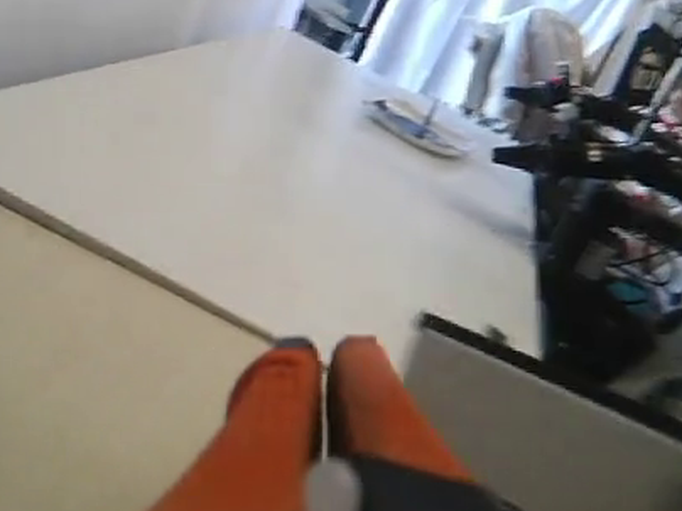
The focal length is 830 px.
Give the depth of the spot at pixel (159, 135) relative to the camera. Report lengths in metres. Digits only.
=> 1.09
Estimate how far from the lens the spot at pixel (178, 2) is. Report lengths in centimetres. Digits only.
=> 147
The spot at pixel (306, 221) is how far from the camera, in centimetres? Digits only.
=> 106
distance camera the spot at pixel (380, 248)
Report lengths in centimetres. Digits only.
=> 109
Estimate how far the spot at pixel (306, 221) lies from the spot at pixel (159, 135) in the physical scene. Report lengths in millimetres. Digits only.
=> 231
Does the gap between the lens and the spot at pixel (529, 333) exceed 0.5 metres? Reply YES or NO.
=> YES.
